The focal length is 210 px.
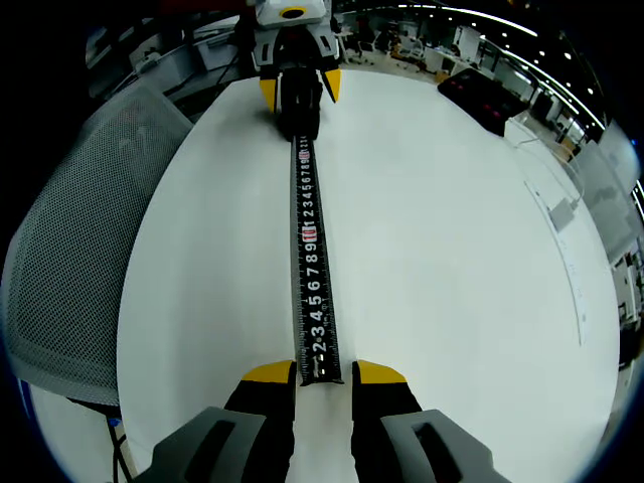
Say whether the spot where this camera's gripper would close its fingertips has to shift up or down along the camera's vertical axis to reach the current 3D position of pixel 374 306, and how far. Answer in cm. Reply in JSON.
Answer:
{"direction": "up", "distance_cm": 2.6}

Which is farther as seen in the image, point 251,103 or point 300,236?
point 251,103

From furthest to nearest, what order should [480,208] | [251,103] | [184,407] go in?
[251,103]
[480,208]
[184,407]

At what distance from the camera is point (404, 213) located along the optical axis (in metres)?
0.18

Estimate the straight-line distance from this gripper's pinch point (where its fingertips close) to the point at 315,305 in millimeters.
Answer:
33

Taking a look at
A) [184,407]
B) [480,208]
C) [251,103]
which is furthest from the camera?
[251,103]

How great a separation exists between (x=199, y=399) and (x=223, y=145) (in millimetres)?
286

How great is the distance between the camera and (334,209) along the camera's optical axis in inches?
7.11

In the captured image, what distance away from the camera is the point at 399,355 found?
0.13m

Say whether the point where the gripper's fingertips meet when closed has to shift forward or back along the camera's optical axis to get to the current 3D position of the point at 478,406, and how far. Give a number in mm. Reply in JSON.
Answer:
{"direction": "back", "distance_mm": 20}

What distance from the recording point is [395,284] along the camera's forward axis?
152 millimetres

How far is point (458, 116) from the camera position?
286 mm

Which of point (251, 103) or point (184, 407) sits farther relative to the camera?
point (251, 103)

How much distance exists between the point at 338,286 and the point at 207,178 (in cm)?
18.6

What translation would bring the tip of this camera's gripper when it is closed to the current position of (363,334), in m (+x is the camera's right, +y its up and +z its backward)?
(0.023, 0.008, -0.011)

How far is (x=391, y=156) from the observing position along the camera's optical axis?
21.6 cm

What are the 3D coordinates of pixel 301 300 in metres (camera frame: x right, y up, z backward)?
(-0.015, -0.029, -0.136)

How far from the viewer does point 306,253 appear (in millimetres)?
151

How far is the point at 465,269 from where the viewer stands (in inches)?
6.17

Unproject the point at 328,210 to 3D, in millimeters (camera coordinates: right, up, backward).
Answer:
(4, 38, -180)

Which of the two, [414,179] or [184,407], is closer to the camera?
[184,407]

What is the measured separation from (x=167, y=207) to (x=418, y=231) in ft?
0.84

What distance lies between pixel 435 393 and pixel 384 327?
0.220 feet

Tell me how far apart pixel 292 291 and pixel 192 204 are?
14.3 cm

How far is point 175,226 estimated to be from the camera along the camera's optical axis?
174 mm

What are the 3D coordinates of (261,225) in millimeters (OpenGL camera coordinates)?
(-53, 25, -174)

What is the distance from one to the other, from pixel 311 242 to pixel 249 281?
2.18 inches
